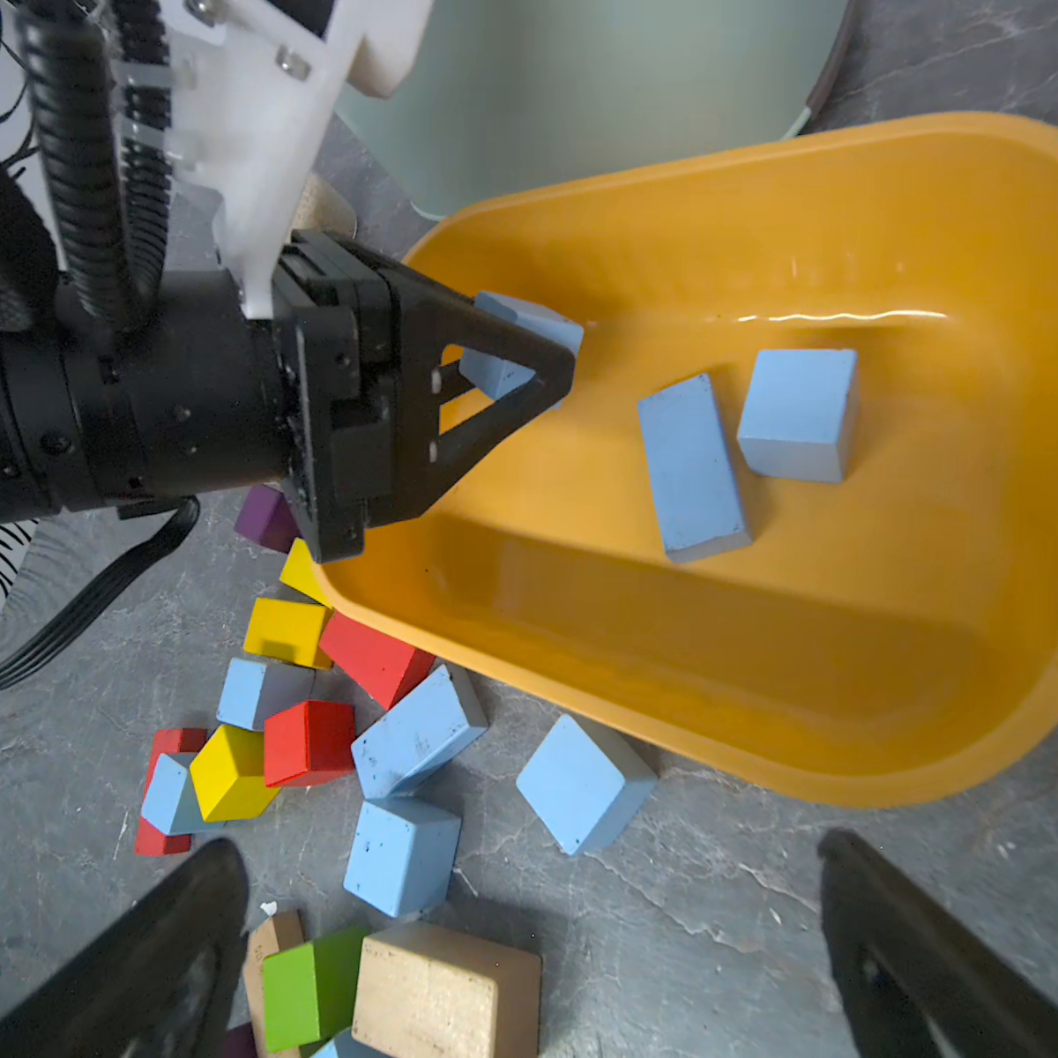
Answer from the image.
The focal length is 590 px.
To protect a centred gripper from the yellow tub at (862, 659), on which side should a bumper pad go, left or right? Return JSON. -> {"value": "right"}
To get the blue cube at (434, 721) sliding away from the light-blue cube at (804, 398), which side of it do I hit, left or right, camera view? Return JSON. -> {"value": "right"}
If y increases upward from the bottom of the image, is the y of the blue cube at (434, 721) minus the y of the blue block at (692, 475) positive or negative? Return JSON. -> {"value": "negative"}
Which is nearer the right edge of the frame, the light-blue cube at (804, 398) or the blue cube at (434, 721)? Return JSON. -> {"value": "the light-blue cube"}
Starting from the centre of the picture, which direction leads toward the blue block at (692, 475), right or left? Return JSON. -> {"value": "right"}
